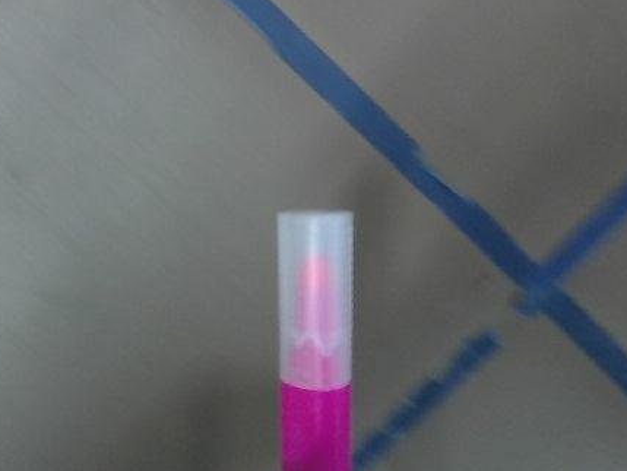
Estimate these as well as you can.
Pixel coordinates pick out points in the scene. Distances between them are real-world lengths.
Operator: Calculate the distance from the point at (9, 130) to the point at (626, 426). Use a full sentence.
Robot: Between the point at (9, 130) and the point at (626, 426), the distance is 23.4 cm.
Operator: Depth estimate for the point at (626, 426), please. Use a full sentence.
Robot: The camera sees the point at (626, 426) at a depth of 24.9 cm.
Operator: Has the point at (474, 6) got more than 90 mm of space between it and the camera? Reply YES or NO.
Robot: YES
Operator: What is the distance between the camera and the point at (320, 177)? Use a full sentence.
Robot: The point at (320, 177) has a depth from the camera of 22.1 cm.
